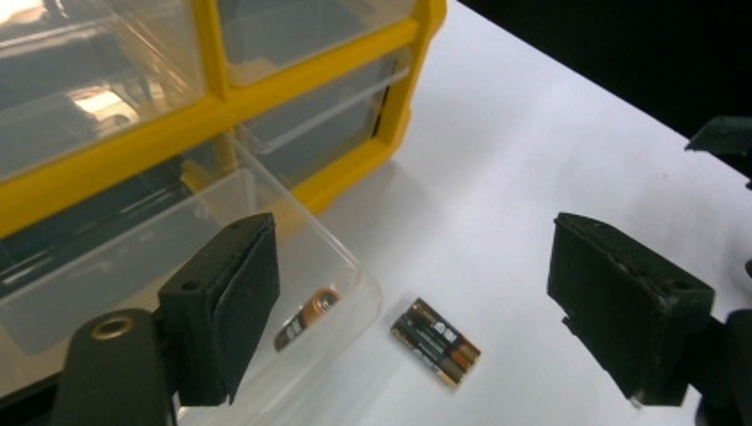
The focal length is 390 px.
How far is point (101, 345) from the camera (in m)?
0.058
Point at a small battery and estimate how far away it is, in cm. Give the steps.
Position in the image: (426, 332)
Edge pixels: (405, 313), (467, 371)
Apparent span = sqrt((467 - 405)^2 + (371 - 313)^2) = 85 px
Actual span: about 4.8 cm
Depth = focal length * actual span / apparent span = 390 * 4.8 / 85 = 22.0 cm
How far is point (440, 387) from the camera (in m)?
0.224
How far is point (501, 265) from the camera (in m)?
0.280
